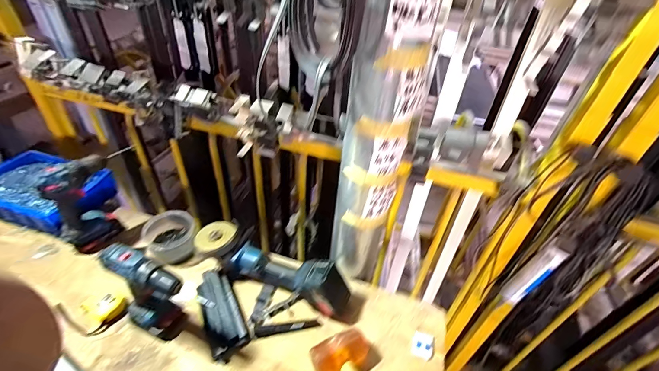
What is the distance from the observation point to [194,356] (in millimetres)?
677

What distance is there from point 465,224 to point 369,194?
53.1 cm

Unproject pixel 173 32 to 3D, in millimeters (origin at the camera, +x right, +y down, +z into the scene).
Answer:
(-453, -443, 958)

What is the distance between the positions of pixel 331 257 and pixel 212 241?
0.296 meters

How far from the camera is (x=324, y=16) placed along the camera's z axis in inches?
26.09

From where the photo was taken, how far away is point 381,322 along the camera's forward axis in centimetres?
75.0

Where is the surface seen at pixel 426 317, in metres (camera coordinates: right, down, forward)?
(0.225, 0.305, 0.765)

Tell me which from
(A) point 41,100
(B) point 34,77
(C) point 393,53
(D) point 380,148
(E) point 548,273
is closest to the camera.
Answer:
(C) point 393,53

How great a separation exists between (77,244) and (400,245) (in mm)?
916

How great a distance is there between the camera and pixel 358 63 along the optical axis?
1.702ft

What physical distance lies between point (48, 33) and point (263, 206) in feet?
2.897

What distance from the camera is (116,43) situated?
1.479 meters

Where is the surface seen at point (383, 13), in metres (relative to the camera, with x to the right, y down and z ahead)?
(0.074, -0.237, 0.456)

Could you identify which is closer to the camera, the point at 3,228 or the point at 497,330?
the point at 3,228

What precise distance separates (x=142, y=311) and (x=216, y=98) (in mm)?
519

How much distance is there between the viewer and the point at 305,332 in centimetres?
71.4

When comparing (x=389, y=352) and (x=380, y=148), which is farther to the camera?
(x=389, y=352)

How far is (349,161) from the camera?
25.01 inches

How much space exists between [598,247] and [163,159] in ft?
6.630

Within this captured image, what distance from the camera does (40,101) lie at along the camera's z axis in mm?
1152

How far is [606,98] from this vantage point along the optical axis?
24.10 inches

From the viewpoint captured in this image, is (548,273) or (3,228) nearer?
(548,273)

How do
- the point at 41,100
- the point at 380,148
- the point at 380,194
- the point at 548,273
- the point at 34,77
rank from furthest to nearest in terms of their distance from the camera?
1. the point at 41,100
2. the point at 34,77
3. the point at 548,273
4. the point at 380,194
5. the point at 380,148
